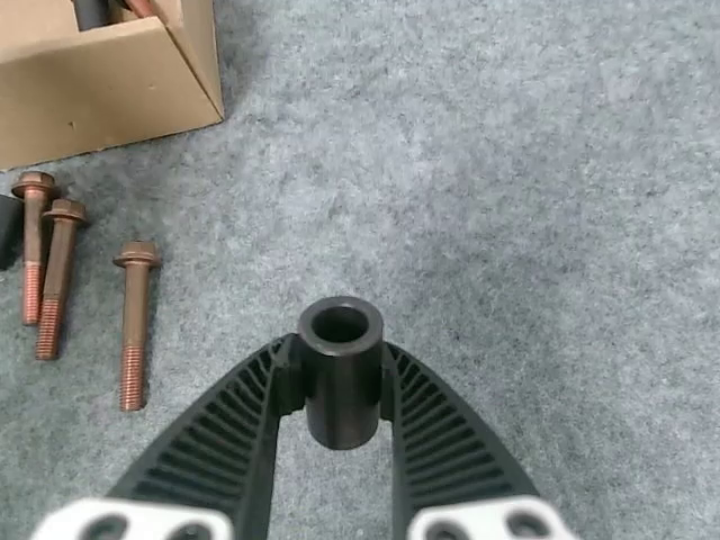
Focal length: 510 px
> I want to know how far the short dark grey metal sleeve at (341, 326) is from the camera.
Looks like 12.5cm.
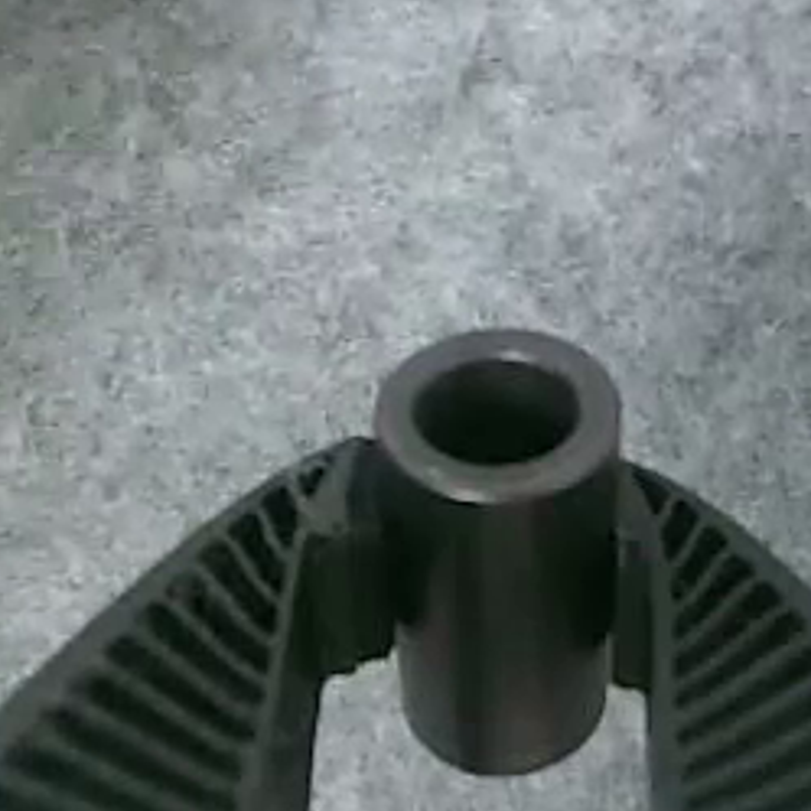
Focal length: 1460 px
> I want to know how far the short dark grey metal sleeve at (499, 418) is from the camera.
Looks like 12.6cm.
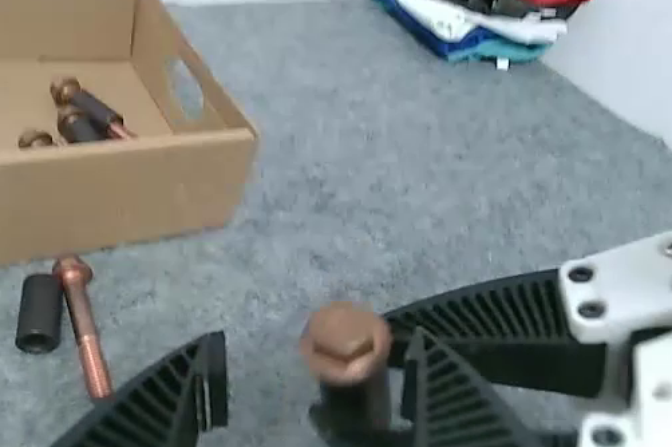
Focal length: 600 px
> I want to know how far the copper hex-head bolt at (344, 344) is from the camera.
Looks like 13.3cm.
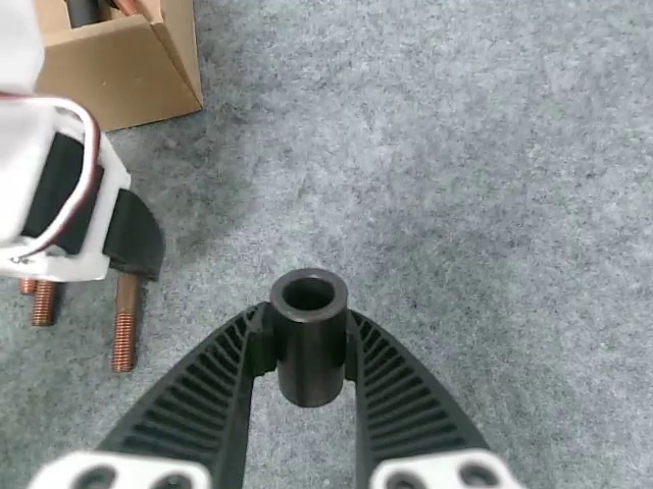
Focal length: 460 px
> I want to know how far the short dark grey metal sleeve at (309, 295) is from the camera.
Looks like 12.5cm.
